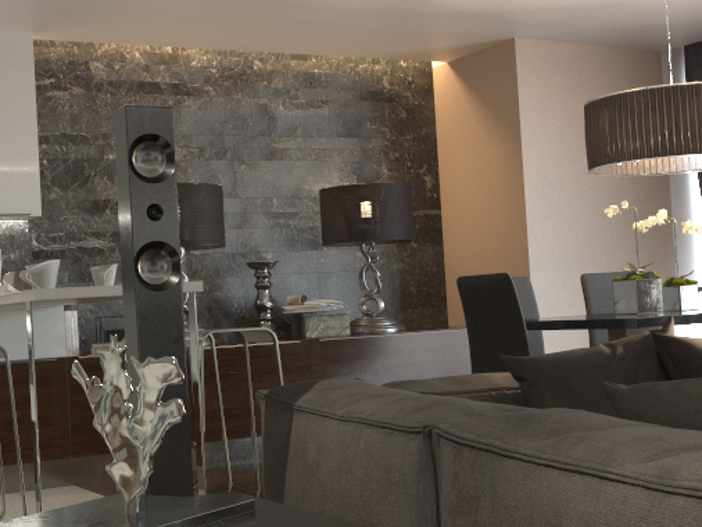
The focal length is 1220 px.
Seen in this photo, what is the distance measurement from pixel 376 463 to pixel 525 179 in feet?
18.8

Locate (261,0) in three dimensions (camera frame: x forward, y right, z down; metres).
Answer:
(6.43, -0.47, -1.39)

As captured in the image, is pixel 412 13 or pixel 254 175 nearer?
pixel 412 13

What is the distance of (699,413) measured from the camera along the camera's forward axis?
1759 millimetres

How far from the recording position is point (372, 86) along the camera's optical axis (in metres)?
8.30

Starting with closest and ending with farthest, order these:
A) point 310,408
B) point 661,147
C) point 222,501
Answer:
point 222,501 < point 310,408 < point 661,147

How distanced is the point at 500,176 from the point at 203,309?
2088mm

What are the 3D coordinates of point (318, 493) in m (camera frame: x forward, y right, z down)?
(2.36, -0.06, 0.44)

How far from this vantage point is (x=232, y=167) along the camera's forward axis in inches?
306

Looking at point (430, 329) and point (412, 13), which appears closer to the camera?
point (412, 13)

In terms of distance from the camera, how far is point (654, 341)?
2.86 meters

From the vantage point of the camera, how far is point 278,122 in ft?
26.1

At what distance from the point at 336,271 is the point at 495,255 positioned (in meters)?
1.06

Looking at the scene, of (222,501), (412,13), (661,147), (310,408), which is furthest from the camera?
(412,13)

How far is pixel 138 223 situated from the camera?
2.28 m

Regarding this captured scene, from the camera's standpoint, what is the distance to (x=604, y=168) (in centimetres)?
549

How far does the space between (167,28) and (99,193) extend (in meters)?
1.10

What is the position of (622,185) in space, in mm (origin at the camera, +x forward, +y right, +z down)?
(8150, 1818, -525)

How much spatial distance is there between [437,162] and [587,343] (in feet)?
5.44

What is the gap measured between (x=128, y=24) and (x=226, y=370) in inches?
79.2

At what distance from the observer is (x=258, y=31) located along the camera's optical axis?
713 centimetres

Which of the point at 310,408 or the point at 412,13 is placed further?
the point at 412,13

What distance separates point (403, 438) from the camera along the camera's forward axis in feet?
6.63
